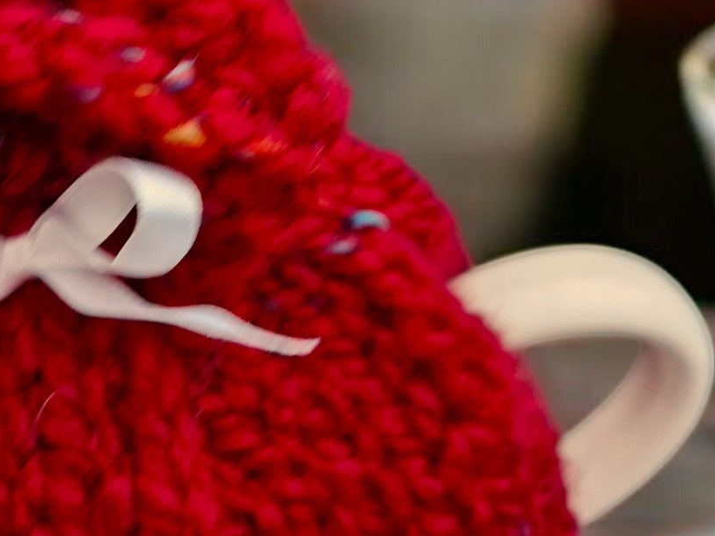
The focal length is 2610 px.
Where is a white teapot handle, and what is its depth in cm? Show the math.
Pixel: (604, 310)
Edges: (541, 250), (665, 462)
Size in pixels = √((665 − 541)² + (462 − 250)²) = 246 px
Physical size ≈ 4.3 cm
Distance from the camera = focal length × physical size / size in pixels = 2610 × 4.3 / 246 = 45.6 cm
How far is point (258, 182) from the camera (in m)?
0.40
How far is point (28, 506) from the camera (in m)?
0.39
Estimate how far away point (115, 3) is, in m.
0.41
